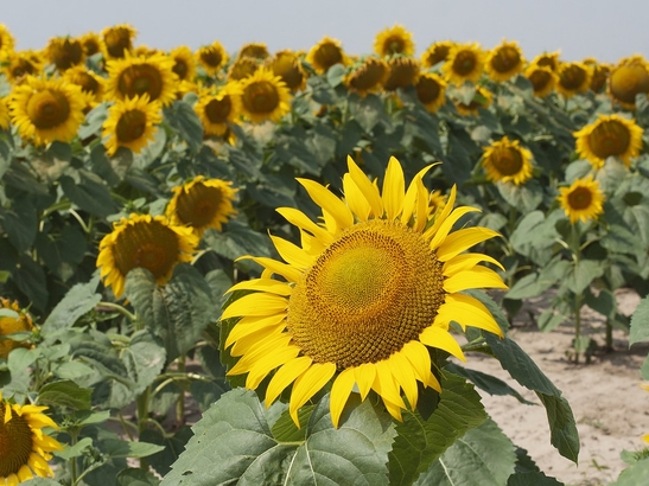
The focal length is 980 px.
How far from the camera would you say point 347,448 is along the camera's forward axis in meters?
1.23

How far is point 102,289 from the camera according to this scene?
4247 mm

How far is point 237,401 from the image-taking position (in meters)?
1.45

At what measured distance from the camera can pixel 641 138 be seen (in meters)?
5.74

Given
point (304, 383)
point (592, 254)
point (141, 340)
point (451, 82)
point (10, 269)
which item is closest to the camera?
point (304, 383)

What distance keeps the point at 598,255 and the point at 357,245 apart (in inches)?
163

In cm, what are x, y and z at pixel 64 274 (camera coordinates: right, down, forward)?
(-118, 14, 445)

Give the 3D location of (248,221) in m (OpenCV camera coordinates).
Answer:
(-0.40, -0.11, 5.15)

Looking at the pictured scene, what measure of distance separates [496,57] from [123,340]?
5590 millimetres

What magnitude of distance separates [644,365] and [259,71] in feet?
13.3

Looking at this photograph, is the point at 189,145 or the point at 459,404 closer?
the point at 459,404

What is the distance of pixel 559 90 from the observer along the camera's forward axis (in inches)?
330

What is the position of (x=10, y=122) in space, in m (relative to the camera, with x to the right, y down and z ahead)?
(-1.49, -0.57, 4.63)

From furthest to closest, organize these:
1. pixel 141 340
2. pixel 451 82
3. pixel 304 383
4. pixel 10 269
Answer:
pixel 451 82 → pixel 10 269 → pixel 141 340 → pixel 304 383

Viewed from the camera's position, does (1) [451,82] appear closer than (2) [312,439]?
No

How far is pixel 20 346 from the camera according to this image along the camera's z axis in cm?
264

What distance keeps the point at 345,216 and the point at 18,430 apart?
3.37ft

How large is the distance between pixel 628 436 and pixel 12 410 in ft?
9.46

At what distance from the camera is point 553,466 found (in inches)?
150

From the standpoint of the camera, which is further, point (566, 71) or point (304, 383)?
point (566, 71)

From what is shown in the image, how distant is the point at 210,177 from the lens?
15.3ft

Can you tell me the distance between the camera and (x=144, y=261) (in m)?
3.03

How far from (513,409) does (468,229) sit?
340 centimetres
